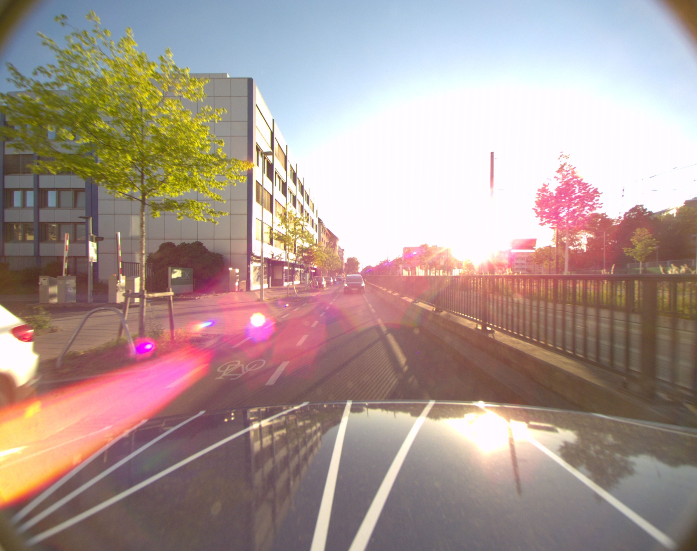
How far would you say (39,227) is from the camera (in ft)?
78.5

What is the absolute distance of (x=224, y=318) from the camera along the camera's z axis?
920cm

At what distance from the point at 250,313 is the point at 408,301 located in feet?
22.7

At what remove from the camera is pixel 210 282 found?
1964 centimetres

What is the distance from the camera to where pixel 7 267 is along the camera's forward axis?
870 inches

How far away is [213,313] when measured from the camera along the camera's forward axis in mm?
10207

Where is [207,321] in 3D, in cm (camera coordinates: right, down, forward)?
(-493, 151, 845)

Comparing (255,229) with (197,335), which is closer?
(197,335)

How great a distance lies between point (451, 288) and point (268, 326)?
6.03 metres

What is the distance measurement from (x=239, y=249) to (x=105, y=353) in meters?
16.9

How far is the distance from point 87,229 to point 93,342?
27.3 m

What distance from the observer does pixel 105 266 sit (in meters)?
20.8

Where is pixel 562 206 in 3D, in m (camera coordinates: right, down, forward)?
(8.75, -2.94, 10.08)

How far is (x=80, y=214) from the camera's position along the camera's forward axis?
2389 centimetres

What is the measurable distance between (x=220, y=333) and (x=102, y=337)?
2.64 metres

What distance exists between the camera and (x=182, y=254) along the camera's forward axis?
17065 millimetres

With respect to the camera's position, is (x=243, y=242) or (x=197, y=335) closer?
(x=197, y=335)

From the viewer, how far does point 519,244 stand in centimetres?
1673

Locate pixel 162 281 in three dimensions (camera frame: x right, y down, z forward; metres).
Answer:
(-12.05, 0.20, 15.69)

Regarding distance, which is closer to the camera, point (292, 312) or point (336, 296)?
point (292, 312)

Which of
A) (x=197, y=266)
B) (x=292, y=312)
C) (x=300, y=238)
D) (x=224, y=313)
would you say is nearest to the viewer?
(x=224, y=313)

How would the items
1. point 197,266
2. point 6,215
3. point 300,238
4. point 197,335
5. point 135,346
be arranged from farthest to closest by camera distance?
point 6,215 > point 197,266 > point 300,238 > point 197,335 > point 135,346

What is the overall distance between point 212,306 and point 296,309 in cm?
405
